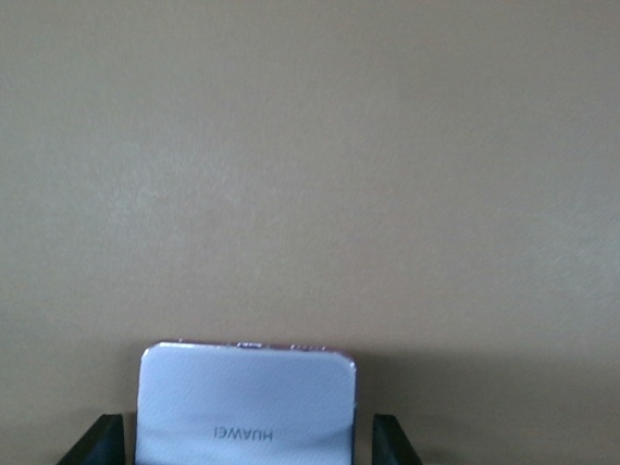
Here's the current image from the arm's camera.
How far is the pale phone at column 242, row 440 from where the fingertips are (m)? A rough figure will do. 0.03
